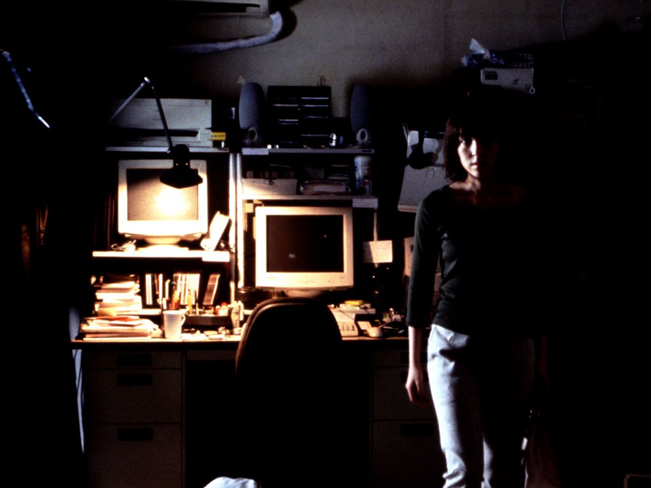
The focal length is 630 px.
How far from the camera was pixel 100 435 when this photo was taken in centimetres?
280

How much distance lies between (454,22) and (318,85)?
2.74ft

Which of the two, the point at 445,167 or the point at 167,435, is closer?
the point at 445,167

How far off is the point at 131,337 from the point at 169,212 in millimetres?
643

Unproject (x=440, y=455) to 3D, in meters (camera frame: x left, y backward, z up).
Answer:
(-0.52, -2.85, -0.96)

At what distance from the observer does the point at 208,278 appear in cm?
333

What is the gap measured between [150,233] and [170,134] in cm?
49

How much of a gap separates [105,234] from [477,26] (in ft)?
7.51

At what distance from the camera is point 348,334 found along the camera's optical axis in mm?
2870

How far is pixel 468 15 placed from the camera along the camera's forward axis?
3532 millimetres

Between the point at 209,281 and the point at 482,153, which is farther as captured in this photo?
the point at 209,281

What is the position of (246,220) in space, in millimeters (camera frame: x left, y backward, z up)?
(415, -3323, 124)

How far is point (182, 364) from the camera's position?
2.82 metres

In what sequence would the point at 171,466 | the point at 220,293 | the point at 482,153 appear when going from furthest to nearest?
the point at 220,293 > the point at 171,466 > the point at 482,153

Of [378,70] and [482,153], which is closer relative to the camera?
[482,153]

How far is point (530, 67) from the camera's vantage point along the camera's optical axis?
10.1 feet

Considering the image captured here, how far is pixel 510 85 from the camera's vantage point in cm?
308

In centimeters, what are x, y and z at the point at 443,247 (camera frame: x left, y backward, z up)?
(-34, -179, -1)

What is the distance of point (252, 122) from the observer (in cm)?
316

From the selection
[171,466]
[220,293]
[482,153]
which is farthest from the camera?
[220,293]

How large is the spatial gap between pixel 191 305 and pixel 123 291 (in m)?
0.33

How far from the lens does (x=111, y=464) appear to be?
2795 mm

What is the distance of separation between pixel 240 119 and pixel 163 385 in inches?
52.9
